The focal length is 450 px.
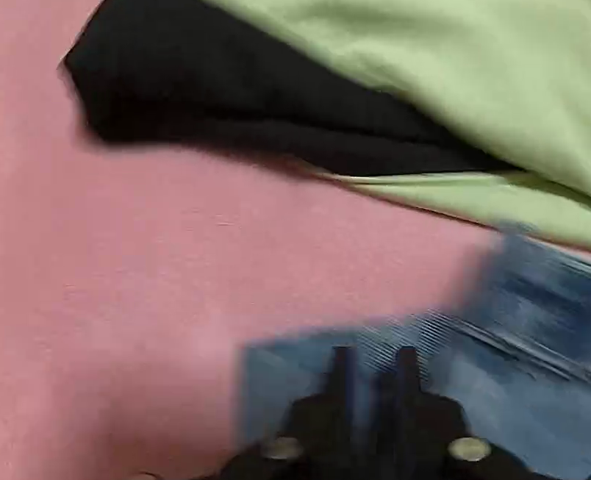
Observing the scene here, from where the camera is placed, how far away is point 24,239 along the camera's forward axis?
0.187m

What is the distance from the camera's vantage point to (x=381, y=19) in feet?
0.579

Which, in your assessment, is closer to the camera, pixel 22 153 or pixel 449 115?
pixel 449 115

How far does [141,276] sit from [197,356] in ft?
0.127

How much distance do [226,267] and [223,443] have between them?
63 millimetres

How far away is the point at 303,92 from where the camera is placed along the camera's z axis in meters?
0.156

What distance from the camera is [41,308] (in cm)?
17.2

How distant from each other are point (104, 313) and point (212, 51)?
0.109 m

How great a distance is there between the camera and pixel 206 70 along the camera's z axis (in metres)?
0.158

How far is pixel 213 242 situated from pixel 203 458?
0.258ft

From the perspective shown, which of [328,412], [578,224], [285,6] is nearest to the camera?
[328,412]

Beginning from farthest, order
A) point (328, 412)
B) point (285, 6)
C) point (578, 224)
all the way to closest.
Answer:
point (285, 6) > point (578, 224) > point (328, 412)

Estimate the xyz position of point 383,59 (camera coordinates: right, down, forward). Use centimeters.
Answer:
(3.1, -6.8, 15.8)

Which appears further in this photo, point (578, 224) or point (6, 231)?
point (6, 231)

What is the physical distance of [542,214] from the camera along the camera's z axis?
148 mm

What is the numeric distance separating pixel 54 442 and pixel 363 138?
0.551 feet

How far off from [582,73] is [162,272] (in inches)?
7.75

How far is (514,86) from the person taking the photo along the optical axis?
0.524 ft

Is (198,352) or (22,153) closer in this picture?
(198,352)

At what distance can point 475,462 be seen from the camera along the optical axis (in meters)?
0.070

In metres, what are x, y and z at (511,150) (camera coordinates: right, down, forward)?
(0.078, -0.034, 0.150)

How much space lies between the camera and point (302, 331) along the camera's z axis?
155mm

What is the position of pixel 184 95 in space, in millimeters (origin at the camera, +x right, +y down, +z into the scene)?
(-43, -54, 162)
